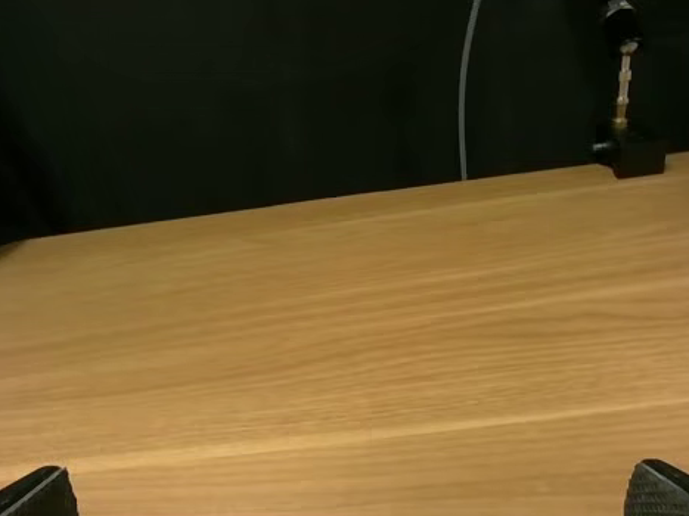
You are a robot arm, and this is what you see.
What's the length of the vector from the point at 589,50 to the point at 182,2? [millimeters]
About 437 mm.

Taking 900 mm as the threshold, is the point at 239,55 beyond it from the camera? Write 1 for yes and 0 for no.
0

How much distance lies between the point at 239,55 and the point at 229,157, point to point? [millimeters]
About 114 mm.

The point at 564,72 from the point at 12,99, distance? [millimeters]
About 611 mm.

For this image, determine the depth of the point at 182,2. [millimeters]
About 608 mm.

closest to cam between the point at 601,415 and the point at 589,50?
The point at 601,415.

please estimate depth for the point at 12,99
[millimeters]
About 644 mm.

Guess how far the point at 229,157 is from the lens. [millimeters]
About 682 mm.

